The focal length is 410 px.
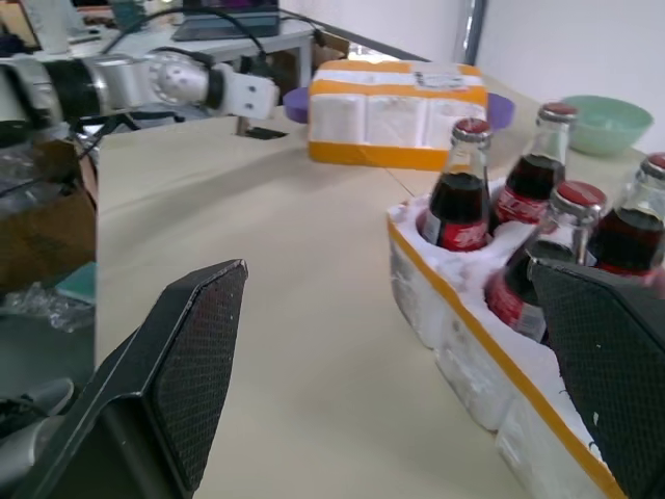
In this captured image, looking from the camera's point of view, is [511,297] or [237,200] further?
[237,200]

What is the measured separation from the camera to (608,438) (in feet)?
0.237

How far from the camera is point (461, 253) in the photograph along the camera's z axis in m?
0.308

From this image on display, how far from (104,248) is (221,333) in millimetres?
456

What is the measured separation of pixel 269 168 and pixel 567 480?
1.614 feet

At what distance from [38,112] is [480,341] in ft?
1.350

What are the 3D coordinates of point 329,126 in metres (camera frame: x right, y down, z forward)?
(-0.001, -0.167, 0.571)

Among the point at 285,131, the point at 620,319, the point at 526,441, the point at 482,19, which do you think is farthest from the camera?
the point at 482,19

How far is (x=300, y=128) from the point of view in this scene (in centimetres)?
68.7

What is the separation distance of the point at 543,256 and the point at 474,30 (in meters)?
0.975

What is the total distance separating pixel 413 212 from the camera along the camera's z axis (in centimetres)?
34.8

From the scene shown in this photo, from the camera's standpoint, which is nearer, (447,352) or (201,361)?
(201,361)

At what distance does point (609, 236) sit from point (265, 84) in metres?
0.390

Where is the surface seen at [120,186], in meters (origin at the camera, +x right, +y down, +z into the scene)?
(-0.293, -0.084, 0.567)

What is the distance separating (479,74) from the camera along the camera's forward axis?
607 millimetres

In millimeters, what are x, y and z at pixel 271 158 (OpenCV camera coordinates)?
(-88, -133, 617)

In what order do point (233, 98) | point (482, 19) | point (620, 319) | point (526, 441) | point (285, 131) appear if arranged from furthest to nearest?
point (482, 19) > point (285, 131) > point (233, 98) > point (526, 441) > point (620, 319)

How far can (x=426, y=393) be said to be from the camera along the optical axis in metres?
0.321

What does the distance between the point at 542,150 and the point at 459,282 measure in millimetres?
136

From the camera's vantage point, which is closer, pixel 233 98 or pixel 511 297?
pixel 511 297

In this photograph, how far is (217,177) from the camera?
0.579 meters

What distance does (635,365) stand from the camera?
0.214ft

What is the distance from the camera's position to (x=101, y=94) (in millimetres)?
402
